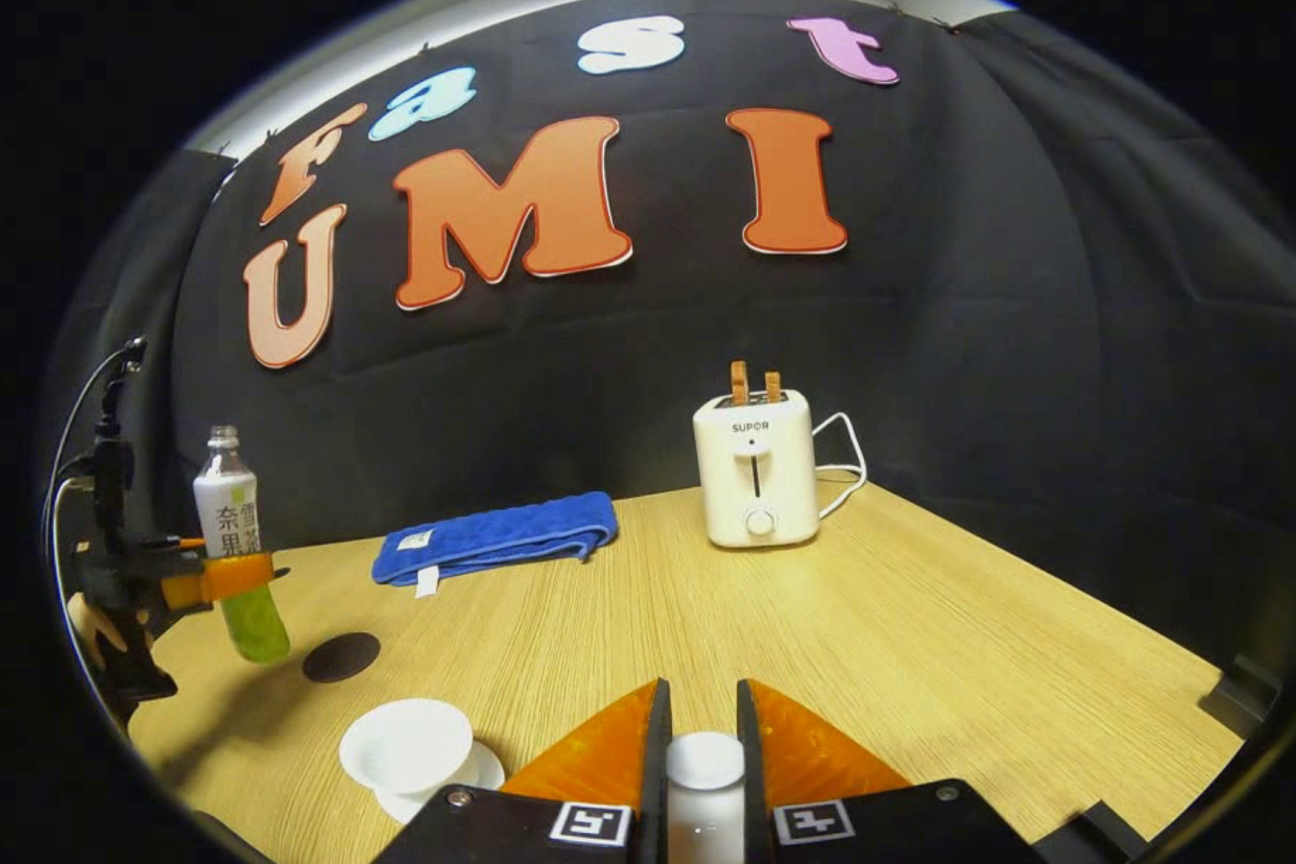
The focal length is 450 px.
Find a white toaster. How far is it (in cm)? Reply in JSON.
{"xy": [753, 438], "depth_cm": 48.0}
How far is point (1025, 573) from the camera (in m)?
0.332
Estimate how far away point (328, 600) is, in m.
0.471
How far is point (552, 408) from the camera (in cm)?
70.4
